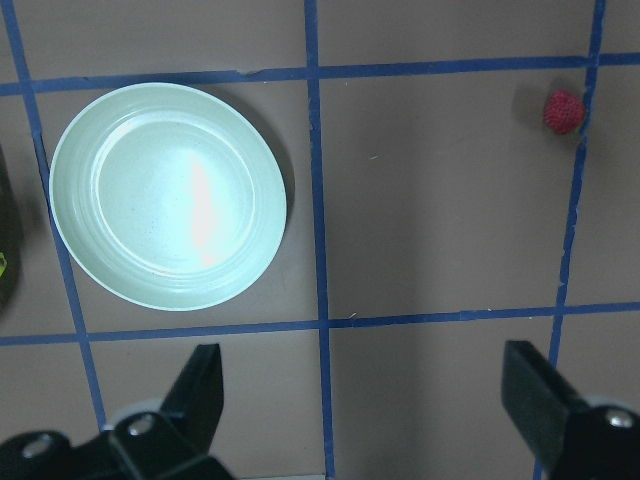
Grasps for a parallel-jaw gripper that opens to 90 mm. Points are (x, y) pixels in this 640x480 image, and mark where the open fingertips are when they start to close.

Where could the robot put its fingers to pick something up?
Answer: [[546, 144], [562, 78]]

